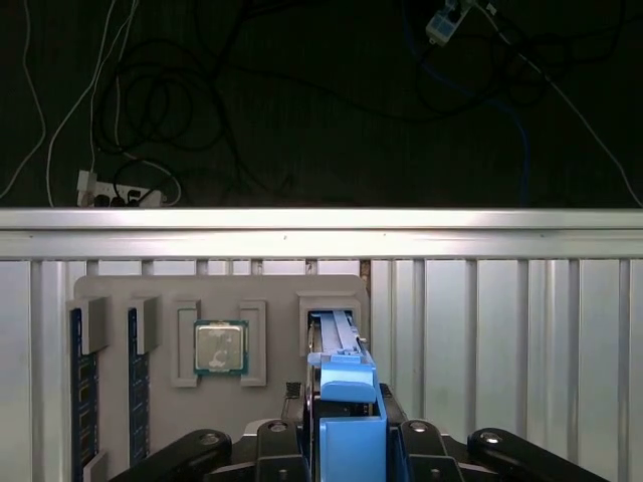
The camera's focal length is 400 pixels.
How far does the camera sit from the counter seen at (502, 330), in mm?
300 mm
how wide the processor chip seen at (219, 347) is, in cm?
3.6 cm
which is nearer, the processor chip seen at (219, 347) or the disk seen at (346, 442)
The disk
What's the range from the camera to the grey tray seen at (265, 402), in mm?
286 mm
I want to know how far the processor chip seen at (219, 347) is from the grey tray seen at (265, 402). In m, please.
0.054 m
